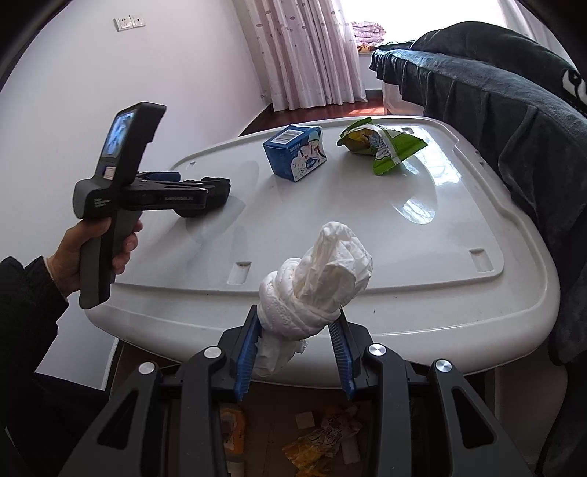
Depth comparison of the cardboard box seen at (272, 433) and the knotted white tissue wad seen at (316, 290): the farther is the cardboard box.
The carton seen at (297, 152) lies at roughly 27.0 cm from the camera.
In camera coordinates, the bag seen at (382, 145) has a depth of 24.5 cm.
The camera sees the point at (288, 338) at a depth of 10.7 cm.
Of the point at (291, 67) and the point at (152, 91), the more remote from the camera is the point at (291, 67).
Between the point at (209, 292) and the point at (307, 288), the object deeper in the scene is the point at (209, 292).
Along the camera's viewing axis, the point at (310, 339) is 15.1 cm out.
